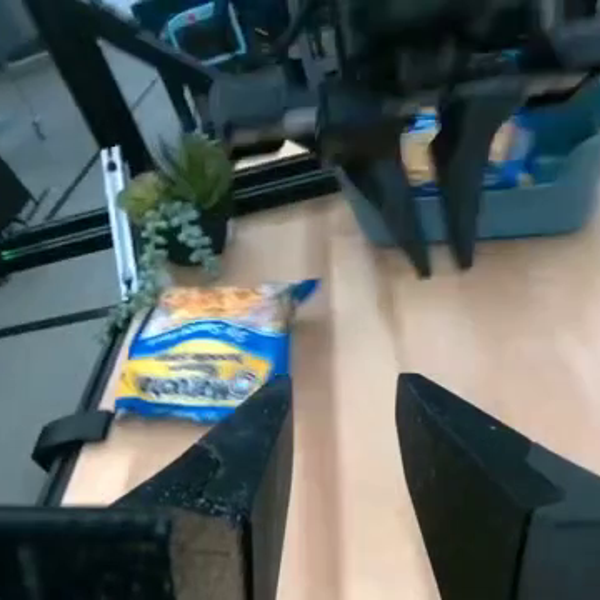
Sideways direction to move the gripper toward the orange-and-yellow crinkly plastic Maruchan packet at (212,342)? left
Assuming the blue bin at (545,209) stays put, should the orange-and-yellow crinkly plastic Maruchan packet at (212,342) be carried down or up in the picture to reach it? up
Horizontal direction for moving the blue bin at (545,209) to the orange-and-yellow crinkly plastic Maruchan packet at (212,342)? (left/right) left
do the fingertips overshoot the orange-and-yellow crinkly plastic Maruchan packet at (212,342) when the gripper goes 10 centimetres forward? no
